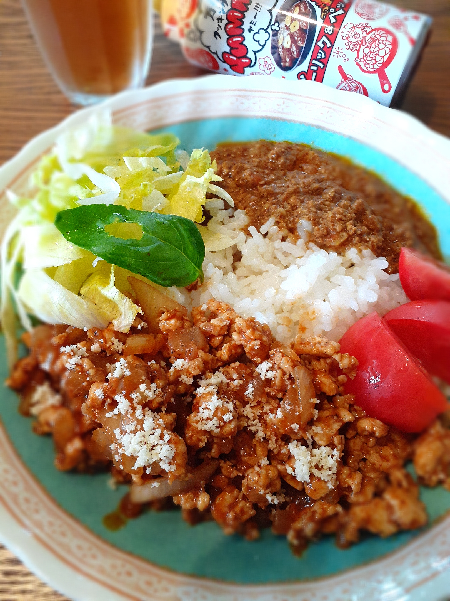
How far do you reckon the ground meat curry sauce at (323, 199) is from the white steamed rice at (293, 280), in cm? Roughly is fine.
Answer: 5 centimeters.
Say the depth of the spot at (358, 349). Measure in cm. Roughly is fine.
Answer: 28 centimeters.
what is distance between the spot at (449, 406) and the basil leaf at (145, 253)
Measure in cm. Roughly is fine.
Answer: 14 centimeters.
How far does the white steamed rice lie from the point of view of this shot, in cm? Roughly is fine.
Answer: 31 centimeters.
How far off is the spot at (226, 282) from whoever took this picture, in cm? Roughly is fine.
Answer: 31 centimeters.
